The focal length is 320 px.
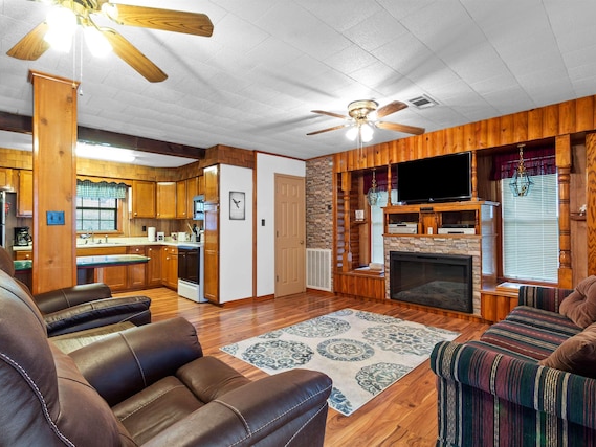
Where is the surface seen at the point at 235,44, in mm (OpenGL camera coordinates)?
(-451, 1281, -2289)

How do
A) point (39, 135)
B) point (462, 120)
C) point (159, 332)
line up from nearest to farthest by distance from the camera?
point (159, 332)
point (39, 135)
point (462, 120)

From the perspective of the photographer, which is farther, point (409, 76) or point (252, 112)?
point (252, 112)

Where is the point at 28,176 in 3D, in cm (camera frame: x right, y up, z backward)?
(-448, 78, -526)

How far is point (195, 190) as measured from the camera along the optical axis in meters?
6.21

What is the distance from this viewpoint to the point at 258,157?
5379 millimetres

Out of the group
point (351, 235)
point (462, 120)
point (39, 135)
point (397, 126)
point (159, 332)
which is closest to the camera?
point (159, 332)

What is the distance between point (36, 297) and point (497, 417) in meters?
2.97

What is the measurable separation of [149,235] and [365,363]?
543cm

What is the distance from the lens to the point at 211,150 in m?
5.12

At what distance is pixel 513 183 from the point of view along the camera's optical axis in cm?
419

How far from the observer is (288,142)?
4.92 m

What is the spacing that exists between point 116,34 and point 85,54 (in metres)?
0.99

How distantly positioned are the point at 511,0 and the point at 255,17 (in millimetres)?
1529

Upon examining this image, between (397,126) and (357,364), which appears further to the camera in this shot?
(397,126)

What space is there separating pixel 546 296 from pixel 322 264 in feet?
11.5

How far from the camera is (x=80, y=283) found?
12.0 ft

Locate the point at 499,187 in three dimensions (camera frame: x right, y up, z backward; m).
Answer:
(2.81, 0.50, -4.54)

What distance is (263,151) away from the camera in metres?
5.40

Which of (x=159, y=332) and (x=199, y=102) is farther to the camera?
(x=199, y=102)

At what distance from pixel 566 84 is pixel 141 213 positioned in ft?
22.1

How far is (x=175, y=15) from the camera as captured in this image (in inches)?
60.6

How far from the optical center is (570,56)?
254 cm
